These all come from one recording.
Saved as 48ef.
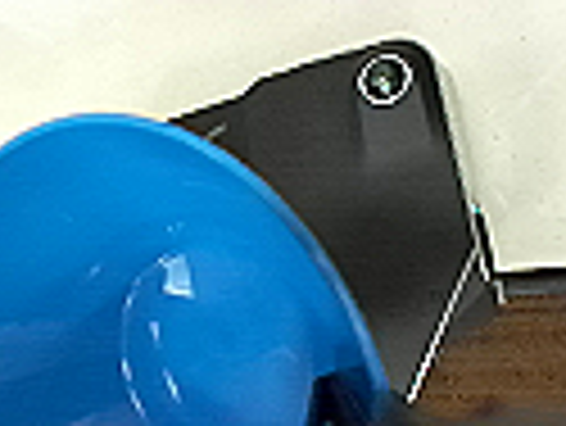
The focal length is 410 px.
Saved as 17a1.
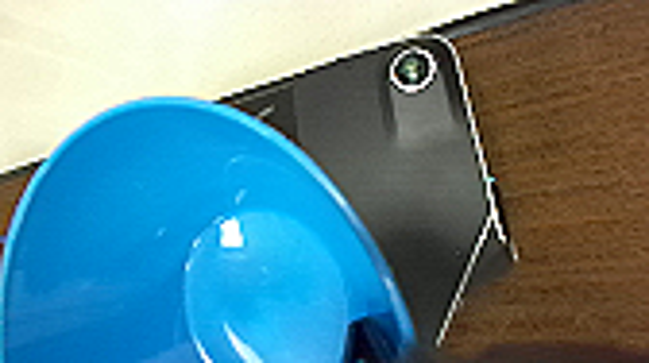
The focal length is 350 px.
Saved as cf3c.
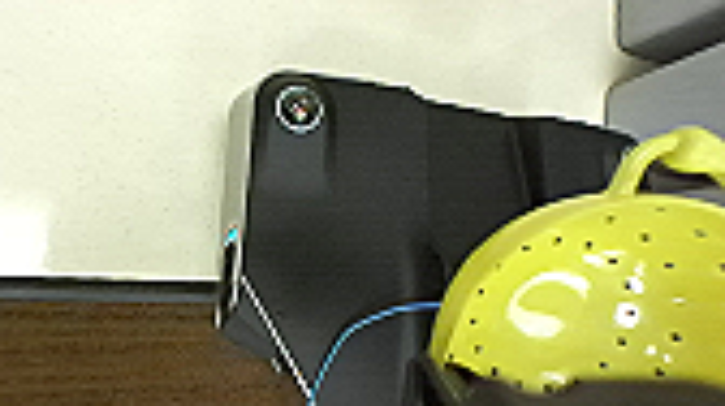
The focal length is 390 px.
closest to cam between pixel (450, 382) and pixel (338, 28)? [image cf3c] pixel (450, 382)
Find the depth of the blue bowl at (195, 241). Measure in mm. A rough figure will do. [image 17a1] 193
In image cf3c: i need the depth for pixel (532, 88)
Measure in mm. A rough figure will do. 875
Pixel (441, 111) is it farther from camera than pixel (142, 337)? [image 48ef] yes
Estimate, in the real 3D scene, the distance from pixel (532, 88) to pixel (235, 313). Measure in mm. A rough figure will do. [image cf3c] 785
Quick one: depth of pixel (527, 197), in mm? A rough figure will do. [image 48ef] 601
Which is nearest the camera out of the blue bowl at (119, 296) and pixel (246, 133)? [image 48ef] blue bowl at (119, 296)
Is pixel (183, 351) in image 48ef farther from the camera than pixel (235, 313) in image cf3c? no
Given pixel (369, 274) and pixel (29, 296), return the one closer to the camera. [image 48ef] pixel (29, 296)
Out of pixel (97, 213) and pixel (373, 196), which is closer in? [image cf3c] pixel (373, 196)
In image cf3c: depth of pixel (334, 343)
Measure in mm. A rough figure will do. 419
